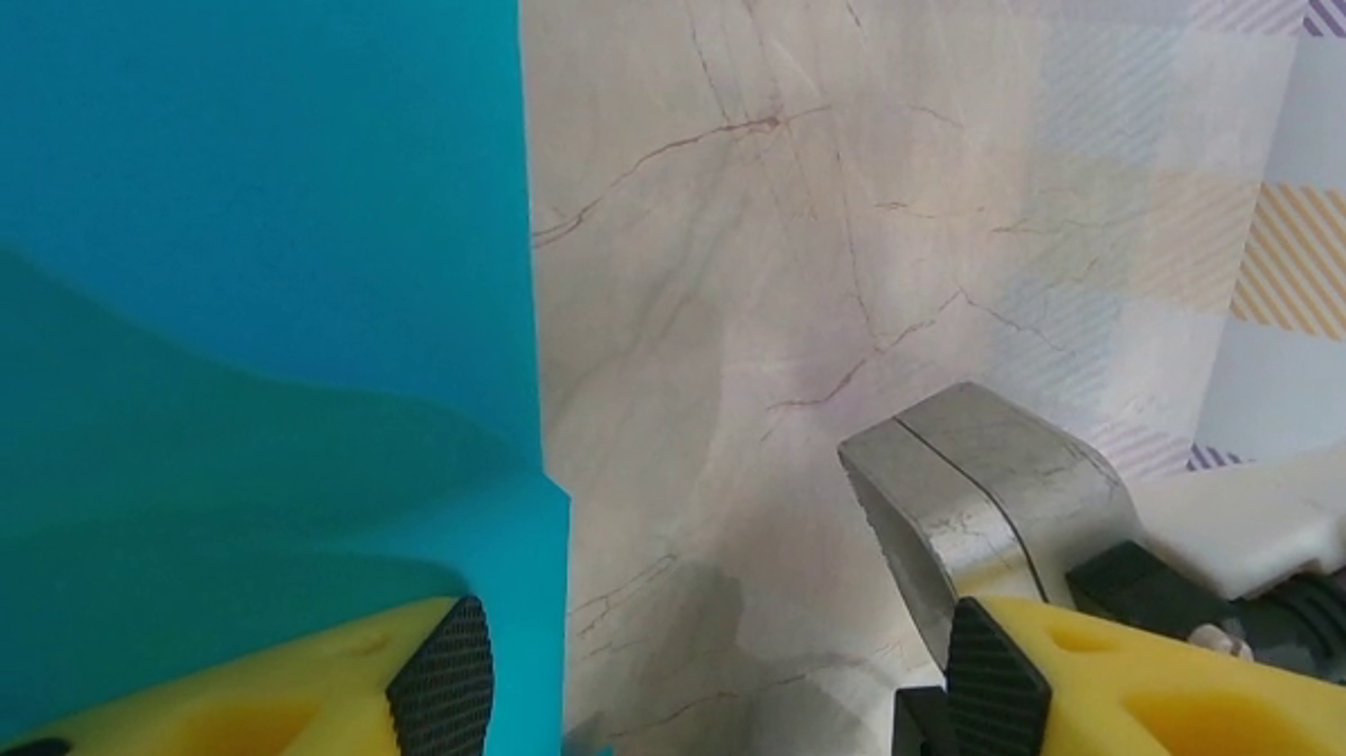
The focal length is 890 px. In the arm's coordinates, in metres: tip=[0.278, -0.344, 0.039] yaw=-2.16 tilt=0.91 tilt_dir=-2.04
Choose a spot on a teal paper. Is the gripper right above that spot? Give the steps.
Teal paper: at (273, 408)
Going straight down, the gripper lands at: (560, 559)
Offset right in the image ≈ -0.030 m
Offset up in the image ≈ 0.032 m
Image right, in the arm's axes = (cos(yaw), sin(yaw)) = (cos(-2.16), sin(-2.16)) = (-0.556, -0.831)
Image up, in the arm's axes = (-sin(yaw), cos(yaw)) = (0.831, -0.556)
Move = offset right * image right + offset up * image up = -0.030 * (-0.556, -0.831) + 0.032 * (0.831, -0.556) = (0.043, 0.007) m
Target = tip + move = (0.278, -0.344) + (0.043, 0.007) = (0.321, -0.337) m
Length of the move = sqrt(0.043^2 + 0.007^2) = 0.044 m
Lined up (within 0.02 m)? 0.044 >= 0.02, so no
